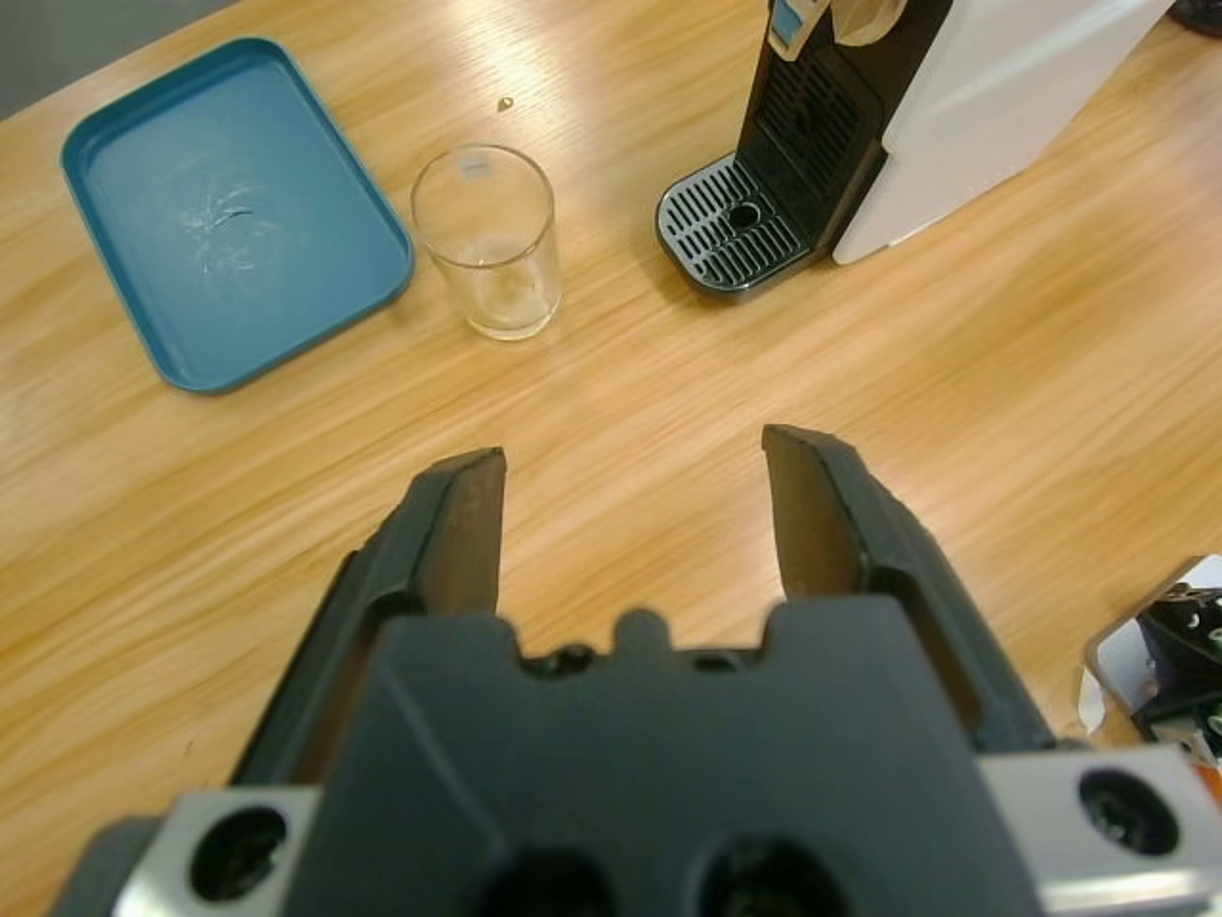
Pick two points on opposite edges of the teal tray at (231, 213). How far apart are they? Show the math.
Physical span: about 17.3 cm
Opposite edges: (111, 280), (350, 147)
Apparent span = sqrt((350 - 111)^2 + (280 - 147)^2) = 274 px
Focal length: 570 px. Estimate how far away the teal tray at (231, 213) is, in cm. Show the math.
Depth = focal length * physical span / apparent span = 570 * 17.3 / 274 = 36.0 cm
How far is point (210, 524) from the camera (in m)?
0.33
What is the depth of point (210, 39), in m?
0.40
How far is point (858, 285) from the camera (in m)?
0.37
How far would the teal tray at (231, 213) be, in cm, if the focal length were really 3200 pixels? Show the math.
Depth = focal length * physical span / apparent span = 3200 * 17.3 / 274 = 202.0 cm
